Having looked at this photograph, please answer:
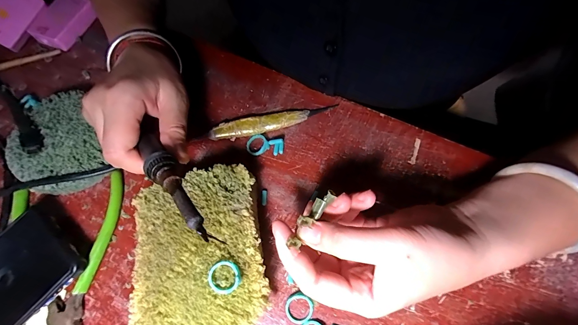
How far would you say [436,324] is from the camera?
219mm

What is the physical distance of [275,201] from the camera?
0.258 m

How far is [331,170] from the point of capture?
267mm

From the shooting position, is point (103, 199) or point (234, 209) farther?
point (103, 199)

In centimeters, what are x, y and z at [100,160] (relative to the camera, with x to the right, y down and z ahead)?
(-17.6, -0.2, 26.2)

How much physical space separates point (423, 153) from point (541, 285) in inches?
5.45

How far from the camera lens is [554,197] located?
0.627 ft

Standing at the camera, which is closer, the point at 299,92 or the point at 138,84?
the point at 138,84

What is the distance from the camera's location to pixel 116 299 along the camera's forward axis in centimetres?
23.0

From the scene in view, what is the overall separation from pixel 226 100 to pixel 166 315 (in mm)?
205

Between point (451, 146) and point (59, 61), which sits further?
point (59, 61)

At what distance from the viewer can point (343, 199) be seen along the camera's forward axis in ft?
0.628

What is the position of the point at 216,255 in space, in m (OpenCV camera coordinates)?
(-0.053, 0.067, 0.202)

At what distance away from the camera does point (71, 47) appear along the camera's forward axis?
0.334m

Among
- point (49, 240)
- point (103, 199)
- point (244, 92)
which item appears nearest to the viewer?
point (49, 240)

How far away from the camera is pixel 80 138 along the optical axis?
26.0 centimetres

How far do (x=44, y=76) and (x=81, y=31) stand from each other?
70 millimetres

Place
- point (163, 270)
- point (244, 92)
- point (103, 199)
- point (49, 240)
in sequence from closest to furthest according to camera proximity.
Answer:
point (163, 270), point (49, 240), point (103, 199), point (244, 92)

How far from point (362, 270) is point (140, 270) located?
6.18 inches

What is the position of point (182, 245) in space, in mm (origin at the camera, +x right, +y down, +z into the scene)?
(-78, 60, 205)

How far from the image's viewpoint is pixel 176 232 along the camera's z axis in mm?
209

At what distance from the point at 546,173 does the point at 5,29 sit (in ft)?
1.778

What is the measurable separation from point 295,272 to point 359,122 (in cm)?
16.7
